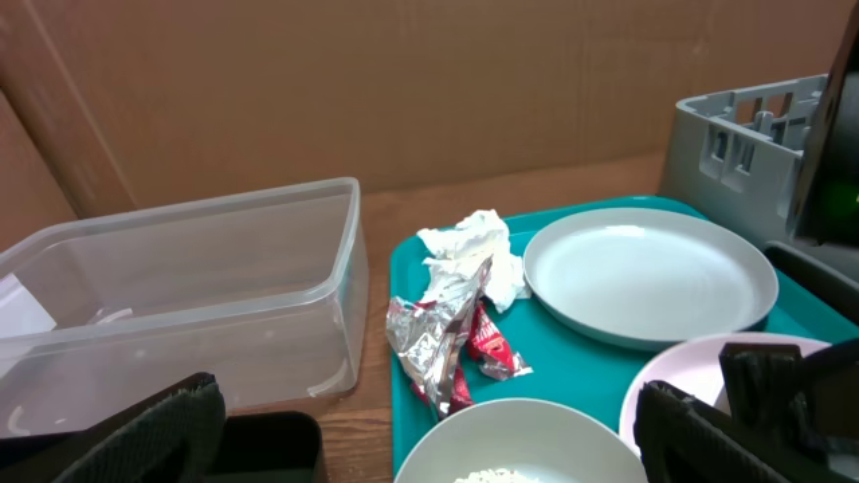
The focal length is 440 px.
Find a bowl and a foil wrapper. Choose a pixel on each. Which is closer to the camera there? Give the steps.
Bowl: at (532, 436), depth: about 22.7 cm
Foil wrapper: at (427, 328), depth: about 29.2 cm
Comparison: 22.7 < 29.2
Closer to the camera: bowl
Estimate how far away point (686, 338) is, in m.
0.303
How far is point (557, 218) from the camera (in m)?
0.452
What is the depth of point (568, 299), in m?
0.354
